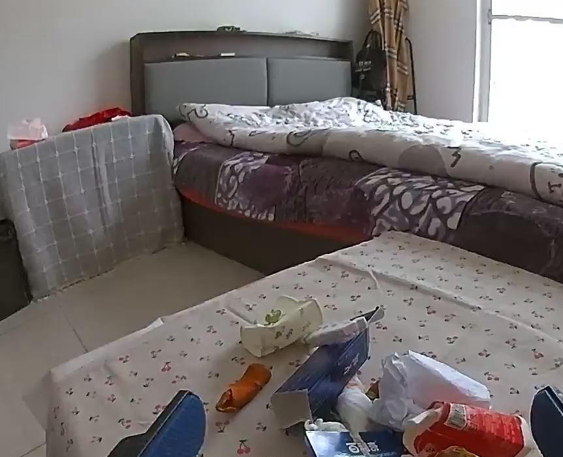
[request] Give the depth of the bed at (441,190) relative to the camera. Use cm. Reply in plain English.
[reply] 76.5 cm or so.
[request] Please compute the straight-line distance between the tissue pack at (282,324) and the blue box at (328,377). Use cm. Reply in plain English.
[reply] About 11.1 cm apart.
[request] Between the tissue pack at (282,324) and the torn red cup at (470,435), which is at greater depth? Reply in plain English.
[reply] It's the tissue pack.
[request] What's the depth of the orange wrapper at (243,386) in this frame, in cm? Reply in plain English.
[reply] Estimated at 37.8 cm.
[request] Compare the depth of the spot at (31,196) and the blue box at (328,377); which is closer to the camera? Reply in plain English.
[reply] The nearer one is the blue box at (328,377).
